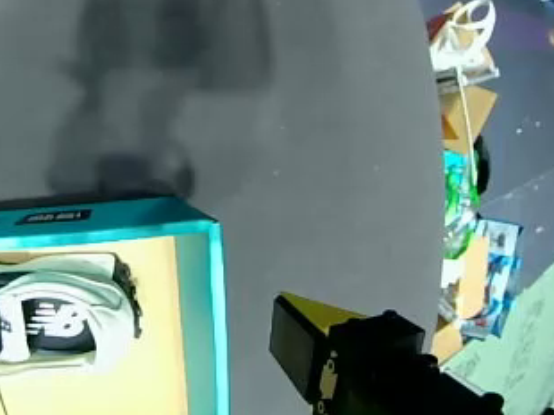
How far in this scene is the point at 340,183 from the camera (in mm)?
434

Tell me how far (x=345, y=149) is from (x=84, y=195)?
0.287 metres

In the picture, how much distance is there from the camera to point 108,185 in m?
0.328

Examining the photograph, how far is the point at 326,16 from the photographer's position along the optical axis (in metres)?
0.405

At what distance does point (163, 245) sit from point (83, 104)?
0.514 ft

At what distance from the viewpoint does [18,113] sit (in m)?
0.282

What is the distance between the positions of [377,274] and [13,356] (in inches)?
16.32

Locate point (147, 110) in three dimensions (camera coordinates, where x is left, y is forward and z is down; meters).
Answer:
(0.121, 0.334, -0.092)

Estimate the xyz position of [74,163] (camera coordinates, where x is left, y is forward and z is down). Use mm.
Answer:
(186, 311, -39)

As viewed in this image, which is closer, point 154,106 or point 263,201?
point 154,106

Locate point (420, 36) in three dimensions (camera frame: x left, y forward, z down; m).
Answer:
(-0.221, 0.474, -0.224)

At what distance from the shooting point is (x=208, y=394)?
0.286 m

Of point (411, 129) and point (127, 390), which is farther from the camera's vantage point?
point (411, 129)

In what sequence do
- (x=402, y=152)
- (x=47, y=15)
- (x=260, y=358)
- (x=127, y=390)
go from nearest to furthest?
1. (x=47, y=15)
2. (x=127, y=390)
3. (x=260, y=358)
4. (x=402, y=152)

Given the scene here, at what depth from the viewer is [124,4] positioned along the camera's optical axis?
310 millimetres

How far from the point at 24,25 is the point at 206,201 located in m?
0.254

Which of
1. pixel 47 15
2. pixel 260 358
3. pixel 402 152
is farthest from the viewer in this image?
pixel 402 152

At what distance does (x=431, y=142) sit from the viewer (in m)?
0.496

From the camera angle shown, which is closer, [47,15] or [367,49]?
[47,15]

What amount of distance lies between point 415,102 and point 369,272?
22.5cm

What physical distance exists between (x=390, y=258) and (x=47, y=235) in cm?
41.1

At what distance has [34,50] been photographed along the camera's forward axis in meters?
0.279

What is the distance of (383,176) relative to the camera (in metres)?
0.461
